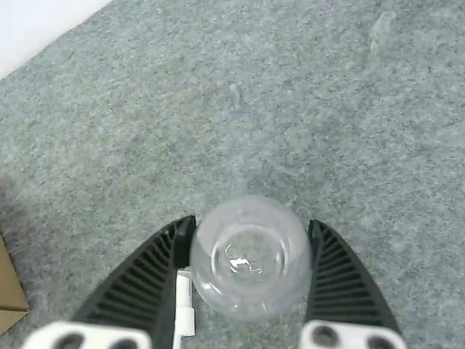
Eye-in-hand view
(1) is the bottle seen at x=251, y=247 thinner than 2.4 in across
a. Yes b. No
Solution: a. Yes
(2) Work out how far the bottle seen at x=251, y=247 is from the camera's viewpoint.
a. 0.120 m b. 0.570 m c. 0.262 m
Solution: a. 0.120 m
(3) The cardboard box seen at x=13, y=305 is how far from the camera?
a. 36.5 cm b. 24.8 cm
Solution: b. 24.8 cm
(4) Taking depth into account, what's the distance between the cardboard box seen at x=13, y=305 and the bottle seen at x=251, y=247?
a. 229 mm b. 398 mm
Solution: a. 229 mm
